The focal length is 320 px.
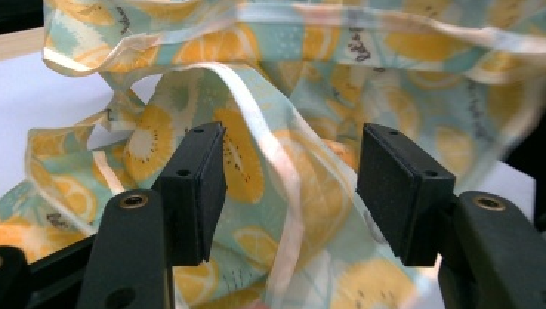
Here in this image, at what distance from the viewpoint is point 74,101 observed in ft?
0.981

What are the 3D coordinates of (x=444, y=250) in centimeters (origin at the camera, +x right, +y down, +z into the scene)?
(3.9, 2.2, 7.3)

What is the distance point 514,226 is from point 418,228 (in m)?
0.019

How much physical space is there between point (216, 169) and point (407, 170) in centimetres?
5.1

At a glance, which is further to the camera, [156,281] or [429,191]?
[429,191]

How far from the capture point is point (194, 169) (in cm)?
7.9

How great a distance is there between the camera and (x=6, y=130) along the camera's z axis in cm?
25.9

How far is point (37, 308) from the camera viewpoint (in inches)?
2.29

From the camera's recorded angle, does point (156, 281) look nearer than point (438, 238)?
Yes

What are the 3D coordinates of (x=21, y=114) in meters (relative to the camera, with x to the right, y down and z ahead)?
(-0.219, -0.035, 0.275)

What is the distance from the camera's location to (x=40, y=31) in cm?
39.3

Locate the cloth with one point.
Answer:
(290,82)

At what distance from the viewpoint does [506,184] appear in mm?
352

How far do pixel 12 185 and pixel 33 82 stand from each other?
0.134 metres

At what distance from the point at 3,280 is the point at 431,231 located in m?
0.086

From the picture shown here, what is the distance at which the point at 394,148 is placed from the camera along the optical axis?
86 mm

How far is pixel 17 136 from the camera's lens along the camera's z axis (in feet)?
0.842
